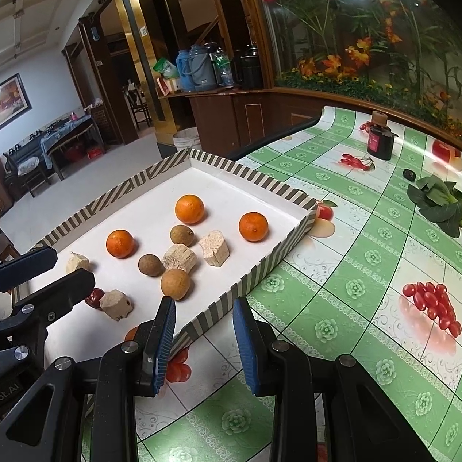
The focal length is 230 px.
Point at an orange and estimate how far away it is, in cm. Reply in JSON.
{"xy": [254, 227], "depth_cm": 21.7}
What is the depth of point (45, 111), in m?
3.140
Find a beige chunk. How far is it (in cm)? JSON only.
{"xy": [215, 251], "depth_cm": 21.0}
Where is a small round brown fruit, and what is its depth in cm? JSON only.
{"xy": [148, 265], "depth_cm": 21.4}
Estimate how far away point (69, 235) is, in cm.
27.9
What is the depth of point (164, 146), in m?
2.218
